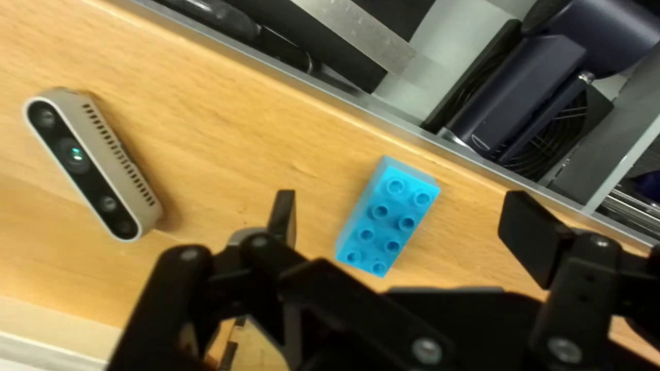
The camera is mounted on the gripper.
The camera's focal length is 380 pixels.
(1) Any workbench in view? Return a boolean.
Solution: true
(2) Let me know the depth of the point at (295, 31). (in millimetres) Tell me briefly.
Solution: Its depth is about 316 mm.
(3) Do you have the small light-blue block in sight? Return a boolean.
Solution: true
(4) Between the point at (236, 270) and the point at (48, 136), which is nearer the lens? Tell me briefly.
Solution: the point at (236, 270)
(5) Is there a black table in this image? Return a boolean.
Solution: false
